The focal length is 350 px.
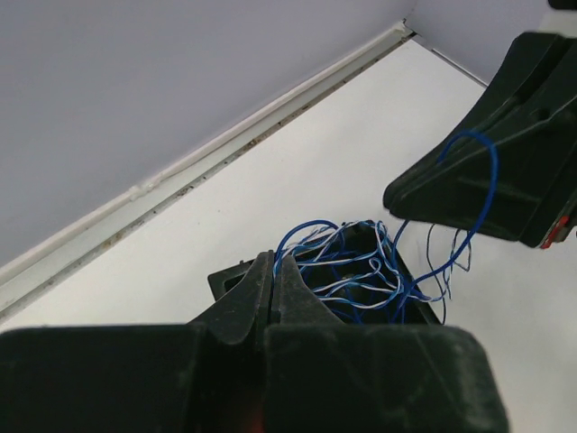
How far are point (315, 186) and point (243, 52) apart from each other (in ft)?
0.51

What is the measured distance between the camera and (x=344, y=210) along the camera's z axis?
387mm

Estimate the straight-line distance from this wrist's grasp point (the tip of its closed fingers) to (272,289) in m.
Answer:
0.05

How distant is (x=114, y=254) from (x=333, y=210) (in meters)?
0.22

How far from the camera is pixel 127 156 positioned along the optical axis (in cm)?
33.0

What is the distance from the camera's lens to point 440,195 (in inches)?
6.71

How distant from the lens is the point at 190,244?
337mm

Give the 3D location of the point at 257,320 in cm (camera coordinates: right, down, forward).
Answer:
(-0.8, 2.2, 7.9)

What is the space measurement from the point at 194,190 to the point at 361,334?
1.157ft

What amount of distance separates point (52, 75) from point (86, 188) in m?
0.12

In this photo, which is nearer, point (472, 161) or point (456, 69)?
point (472, 161)

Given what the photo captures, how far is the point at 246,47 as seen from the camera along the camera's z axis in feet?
1.15

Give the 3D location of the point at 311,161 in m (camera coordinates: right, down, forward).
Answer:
(0.024, -0.069, 0.412)

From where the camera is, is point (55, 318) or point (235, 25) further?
point (235, 25)

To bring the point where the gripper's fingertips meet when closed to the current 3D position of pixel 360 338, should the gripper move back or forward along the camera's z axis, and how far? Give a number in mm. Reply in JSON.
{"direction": "back", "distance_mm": 117}

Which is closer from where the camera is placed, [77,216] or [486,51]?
[77,216]

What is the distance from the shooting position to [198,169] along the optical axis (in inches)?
15.27

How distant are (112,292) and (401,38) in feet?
1.87

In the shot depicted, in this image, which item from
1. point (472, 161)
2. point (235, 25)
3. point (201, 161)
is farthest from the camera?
point (201, 161)

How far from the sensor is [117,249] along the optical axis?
0.32m

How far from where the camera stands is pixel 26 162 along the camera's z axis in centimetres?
25.5

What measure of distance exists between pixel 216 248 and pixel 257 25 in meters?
0.22

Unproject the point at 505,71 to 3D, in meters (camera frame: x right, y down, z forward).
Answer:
(0.114, -0.080, 0.186)

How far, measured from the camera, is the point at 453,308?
353mm

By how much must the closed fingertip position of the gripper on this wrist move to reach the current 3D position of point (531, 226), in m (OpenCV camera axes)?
(0.133, -0.013, 0.035)

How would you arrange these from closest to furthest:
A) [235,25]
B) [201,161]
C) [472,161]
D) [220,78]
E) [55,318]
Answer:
[472,161], [55,318], [235,25], [220,78], [201,161]

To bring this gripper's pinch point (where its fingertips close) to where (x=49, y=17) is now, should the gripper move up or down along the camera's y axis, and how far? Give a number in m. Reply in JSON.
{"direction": "up", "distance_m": 0.134}
